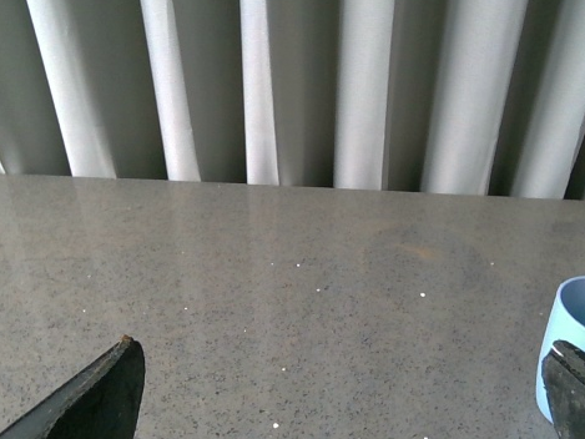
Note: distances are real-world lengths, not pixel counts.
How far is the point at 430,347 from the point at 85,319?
1.073 feet

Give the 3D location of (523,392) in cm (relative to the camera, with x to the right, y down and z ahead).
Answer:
(19.0, 14.2, 39.9)

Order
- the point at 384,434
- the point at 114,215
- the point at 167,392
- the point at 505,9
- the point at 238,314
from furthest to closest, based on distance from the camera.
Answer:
the point at 114,215 > the point at 505,9 > the point at 238,314 > the point at 167,392 > the point at 384,434

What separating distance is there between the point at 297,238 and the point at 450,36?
316mm

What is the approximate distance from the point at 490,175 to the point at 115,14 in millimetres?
557

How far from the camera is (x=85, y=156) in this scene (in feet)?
2.445

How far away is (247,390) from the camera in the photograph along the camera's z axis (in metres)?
0.397

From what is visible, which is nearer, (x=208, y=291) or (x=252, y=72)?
(x=208, y=291)

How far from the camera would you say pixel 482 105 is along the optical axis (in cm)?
65.1

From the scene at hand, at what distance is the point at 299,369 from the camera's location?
1.371 feet

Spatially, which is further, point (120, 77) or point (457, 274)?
point (120, 77)

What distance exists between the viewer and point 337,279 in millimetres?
536

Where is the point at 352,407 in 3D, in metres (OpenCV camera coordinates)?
(0.047, 0.148, 0.384)

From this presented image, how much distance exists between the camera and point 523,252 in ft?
1.937

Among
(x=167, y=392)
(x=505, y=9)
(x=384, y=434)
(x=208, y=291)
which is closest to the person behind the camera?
(x=384, y=434)

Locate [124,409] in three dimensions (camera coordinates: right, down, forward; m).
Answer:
(-0.031, 0.035, 0.088)

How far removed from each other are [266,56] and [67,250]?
336 mm

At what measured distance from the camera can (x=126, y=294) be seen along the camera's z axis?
50.8 cm

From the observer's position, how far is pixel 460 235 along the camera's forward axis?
626mm

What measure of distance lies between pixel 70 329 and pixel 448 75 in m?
0.538

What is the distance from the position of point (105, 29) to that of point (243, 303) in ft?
1.371

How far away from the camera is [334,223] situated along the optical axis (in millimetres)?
649

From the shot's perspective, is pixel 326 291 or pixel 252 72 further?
pixel 252 72
